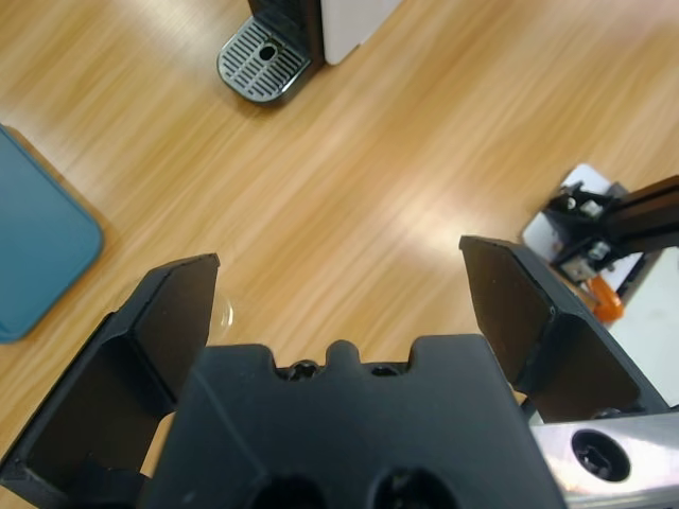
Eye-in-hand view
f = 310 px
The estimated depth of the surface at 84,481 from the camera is 5.8 cm.
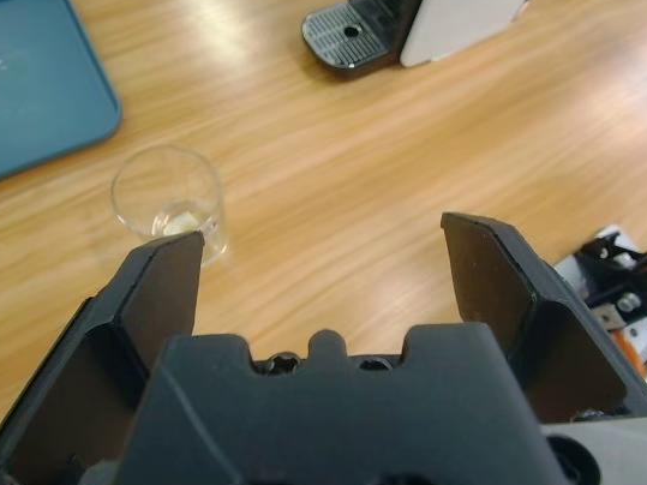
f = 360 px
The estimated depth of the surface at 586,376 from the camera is 6.9 cm.
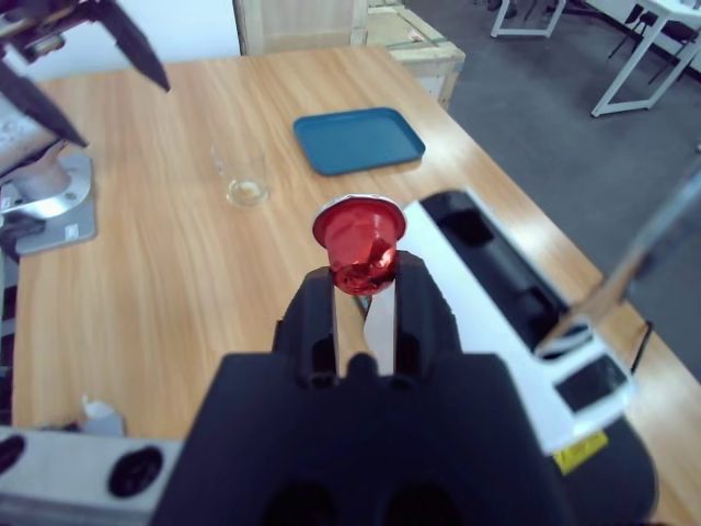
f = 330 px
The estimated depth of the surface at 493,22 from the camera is 325.3 cm.
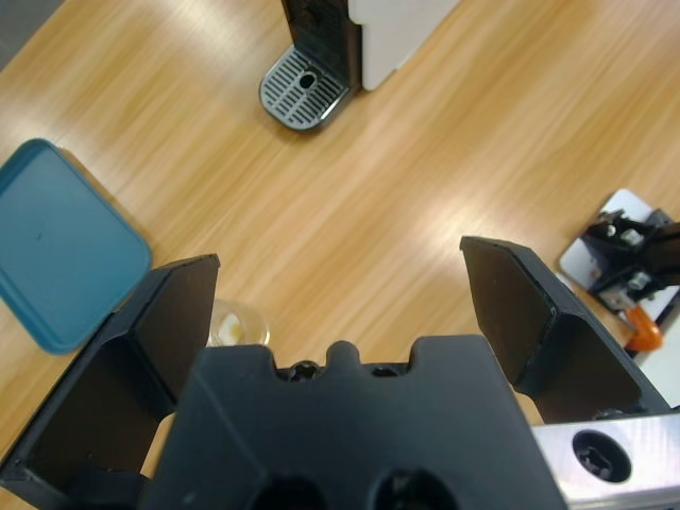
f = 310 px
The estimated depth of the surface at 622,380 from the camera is 6.2 cm.
